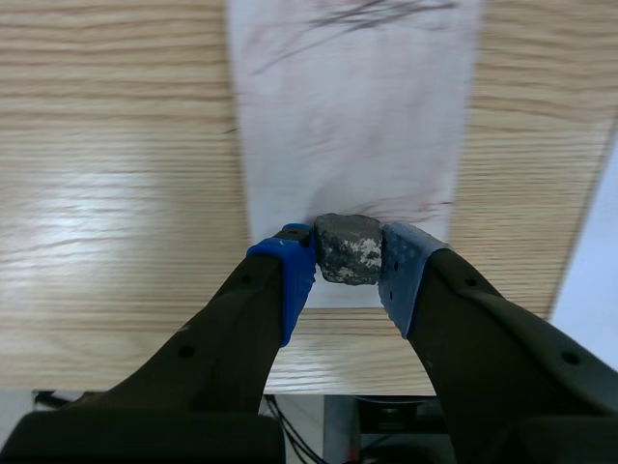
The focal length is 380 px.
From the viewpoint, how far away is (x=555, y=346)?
3.01 inches

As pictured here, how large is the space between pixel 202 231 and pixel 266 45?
65 millimetres

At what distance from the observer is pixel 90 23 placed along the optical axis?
0.336 ft

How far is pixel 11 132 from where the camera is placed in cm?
11.7

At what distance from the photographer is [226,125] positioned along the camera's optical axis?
11.5cm

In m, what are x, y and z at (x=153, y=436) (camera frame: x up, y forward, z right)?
(-0.027, 0.051, -0.021)

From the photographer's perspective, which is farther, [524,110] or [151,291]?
[151,291]

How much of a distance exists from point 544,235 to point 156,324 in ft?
0.489

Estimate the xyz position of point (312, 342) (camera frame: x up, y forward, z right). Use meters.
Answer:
(-0.043, 0.156, 0.000)

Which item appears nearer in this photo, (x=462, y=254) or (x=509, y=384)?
(x=509, y=384)

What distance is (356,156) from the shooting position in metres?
0.108

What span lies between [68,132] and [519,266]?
0.518 feet

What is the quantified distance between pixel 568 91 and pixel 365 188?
0.064 meters

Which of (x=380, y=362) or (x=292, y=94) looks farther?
(x=380, y=362)

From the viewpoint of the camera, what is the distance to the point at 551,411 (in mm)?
70

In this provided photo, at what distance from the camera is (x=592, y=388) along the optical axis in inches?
2.59

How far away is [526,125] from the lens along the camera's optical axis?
0.370 feet

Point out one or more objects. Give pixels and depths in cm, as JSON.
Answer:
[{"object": "table", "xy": [116, 145], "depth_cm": 11.8}, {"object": "white plate", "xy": [352, 116], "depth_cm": 10.3}]
